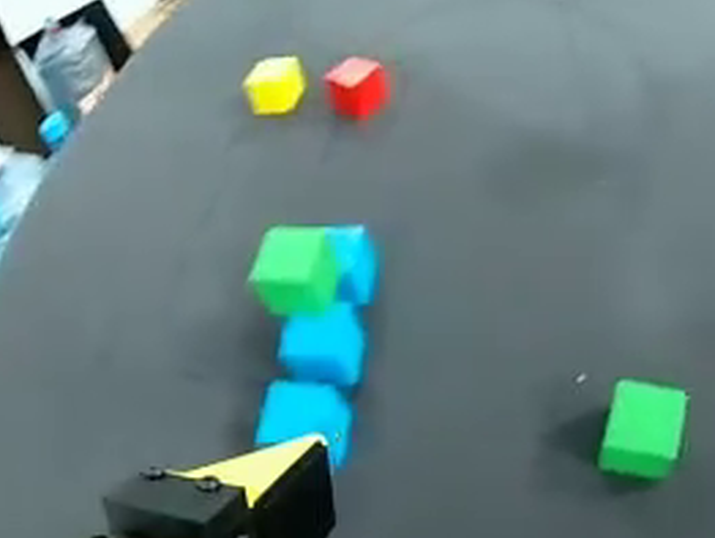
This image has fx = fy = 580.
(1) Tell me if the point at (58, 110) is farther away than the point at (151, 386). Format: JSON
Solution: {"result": true}
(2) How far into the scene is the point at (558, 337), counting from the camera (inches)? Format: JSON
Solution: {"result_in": 10.5}
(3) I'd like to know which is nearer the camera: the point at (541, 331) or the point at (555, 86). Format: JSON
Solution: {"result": "point at (541, 331)"}
